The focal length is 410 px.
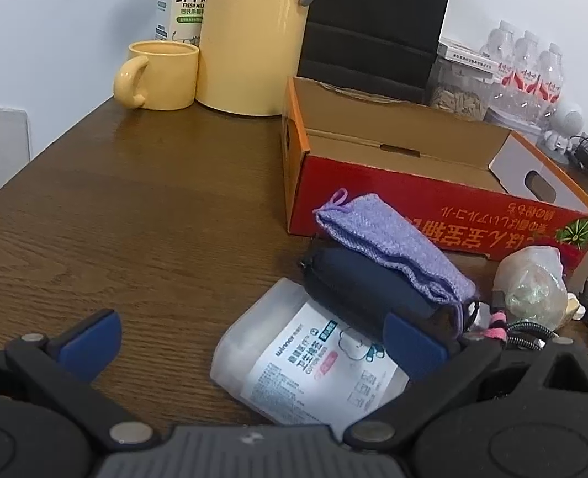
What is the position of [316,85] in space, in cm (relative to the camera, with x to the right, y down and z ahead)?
(2.9, -18.2, 47.0)

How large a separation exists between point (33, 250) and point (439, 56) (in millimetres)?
624

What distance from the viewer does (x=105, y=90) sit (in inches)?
29.58

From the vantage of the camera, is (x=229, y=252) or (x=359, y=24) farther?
(x=359, y=24)

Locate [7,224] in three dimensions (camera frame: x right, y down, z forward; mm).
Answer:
(-218, -8, 261)

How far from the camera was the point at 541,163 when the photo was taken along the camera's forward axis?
1.465ft

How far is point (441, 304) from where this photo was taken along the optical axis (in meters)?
0.20

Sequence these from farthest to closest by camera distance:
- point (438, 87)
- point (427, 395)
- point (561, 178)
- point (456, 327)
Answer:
point (438, 87) > point (561, 178) > point (456, 327) > point (427, 395)

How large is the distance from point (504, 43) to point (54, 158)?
765 millimetres

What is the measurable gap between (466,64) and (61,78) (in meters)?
0.79

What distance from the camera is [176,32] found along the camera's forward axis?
0.53 metres

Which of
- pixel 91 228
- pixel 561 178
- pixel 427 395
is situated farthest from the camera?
pixel 561 178

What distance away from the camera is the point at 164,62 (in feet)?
1.48

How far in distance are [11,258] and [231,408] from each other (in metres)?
0.18

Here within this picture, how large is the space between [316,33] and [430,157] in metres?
0.27

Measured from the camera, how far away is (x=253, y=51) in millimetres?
471

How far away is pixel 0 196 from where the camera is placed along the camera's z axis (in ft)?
0.93

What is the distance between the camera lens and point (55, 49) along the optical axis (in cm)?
69.5

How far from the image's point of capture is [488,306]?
28.4 centimetres

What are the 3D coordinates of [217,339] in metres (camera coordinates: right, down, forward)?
(-0.043, 0.058, 0.230)

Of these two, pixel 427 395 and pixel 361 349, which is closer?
pixel 427 395

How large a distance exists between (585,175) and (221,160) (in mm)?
759

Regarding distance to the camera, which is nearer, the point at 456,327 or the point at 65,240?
the point at 456,327
